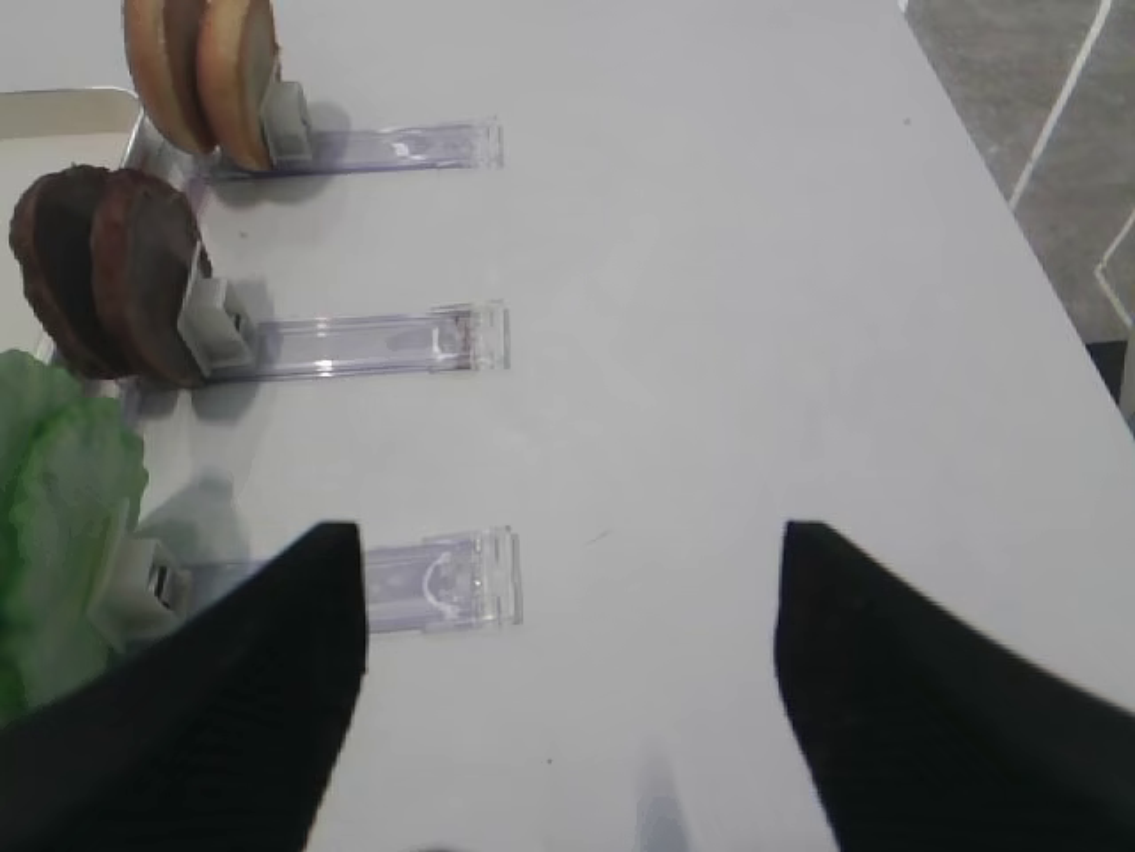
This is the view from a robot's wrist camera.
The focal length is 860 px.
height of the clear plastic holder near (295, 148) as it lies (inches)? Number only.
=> 1.6
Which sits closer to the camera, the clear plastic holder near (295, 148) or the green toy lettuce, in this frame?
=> green toy lettuce
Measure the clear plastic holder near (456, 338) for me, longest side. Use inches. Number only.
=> 4.8
